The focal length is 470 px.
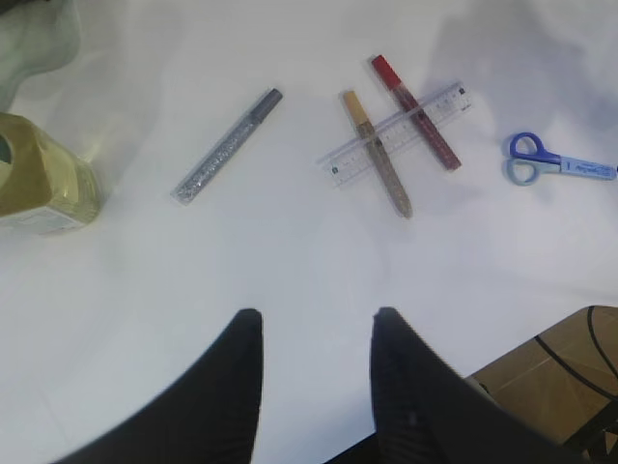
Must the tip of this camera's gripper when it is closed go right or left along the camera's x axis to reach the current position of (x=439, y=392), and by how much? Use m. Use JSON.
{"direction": "right", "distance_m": 0.019}

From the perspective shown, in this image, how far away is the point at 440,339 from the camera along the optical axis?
44.2 centimetres

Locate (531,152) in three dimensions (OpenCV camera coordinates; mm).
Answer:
(220, -62, 474)

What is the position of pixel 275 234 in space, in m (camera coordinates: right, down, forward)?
(-0.030, 0.017, 0.419)

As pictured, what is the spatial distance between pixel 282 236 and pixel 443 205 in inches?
6.21

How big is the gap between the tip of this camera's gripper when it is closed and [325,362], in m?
0.314

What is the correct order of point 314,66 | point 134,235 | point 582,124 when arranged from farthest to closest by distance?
point 582,124 > point 314,66 > point 134,235

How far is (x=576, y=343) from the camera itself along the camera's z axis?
1.235 metres

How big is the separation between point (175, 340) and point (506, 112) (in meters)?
0.377

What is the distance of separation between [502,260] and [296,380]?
0.226 meters

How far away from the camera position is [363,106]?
446mm

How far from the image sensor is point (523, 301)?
18.18 inches

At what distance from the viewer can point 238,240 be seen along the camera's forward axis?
41.3cm

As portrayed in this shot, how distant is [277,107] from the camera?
1.409ft

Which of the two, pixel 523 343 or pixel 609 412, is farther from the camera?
pixel 609 412

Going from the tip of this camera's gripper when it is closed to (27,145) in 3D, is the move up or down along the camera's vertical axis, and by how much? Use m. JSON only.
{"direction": "up", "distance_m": 0.070}

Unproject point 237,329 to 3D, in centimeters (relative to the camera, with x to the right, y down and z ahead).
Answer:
(-1.6, 2.5, 10.5)

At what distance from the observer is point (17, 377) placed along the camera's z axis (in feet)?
1.218

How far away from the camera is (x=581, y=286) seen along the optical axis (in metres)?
0.475

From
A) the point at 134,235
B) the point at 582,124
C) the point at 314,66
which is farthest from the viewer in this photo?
the point at 582,124

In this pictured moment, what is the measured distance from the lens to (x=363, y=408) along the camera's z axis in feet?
1.388

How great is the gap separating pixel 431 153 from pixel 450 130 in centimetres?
3.1

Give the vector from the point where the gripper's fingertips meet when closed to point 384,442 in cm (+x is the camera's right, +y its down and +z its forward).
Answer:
(1.4, 1.7, -1.6)

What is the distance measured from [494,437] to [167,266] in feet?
1.191

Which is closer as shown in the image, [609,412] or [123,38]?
[123,38]

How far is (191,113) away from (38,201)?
0.172 metres

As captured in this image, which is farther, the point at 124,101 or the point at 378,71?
the point at 378,71
